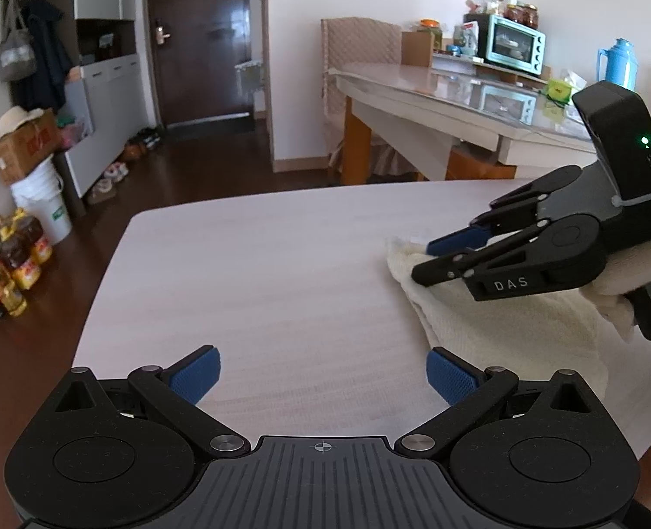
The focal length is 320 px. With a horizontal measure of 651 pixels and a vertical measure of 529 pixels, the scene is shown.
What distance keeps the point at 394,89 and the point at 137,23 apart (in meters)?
3.128

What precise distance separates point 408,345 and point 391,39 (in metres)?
1.713

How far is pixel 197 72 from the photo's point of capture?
263.4cm

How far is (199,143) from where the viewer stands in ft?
7.996

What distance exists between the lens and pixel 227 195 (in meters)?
1.698

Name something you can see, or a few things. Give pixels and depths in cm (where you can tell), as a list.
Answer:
- pale wooden table [278,261]: 26.9 cm
- dining table [451,100]: 42.3 cm
- cream towel [495,318]: 21.5 cm
- white bucket [43,200]

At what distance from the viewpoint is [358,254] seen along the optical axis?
0.278 meters

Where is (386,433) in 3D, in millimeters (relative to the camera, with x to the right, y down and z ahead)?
(33, 91, 157)

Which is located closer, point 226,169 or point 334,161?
point 334,161

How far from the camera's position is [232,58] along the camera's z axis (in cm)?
261.5

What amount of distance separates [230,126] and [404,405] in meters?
3.103

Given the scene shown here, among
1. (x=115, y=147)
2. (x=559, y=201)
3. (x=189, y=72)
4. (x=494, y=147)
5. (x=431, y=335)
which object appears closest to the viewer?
(x=559, y=201)

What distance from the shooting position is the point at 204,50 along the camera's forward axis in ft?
8.236

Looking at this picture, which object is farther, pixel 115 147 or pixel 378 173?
pixel 115 147

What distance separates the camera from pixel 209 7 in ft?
7.347

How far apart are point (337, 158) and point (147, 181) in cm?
139.0

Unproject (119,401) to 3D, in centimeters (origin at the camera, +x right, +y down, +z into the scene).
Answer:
(-6.1, 4.0, 7.6)

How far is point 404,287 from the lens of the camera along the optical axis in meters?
0.243
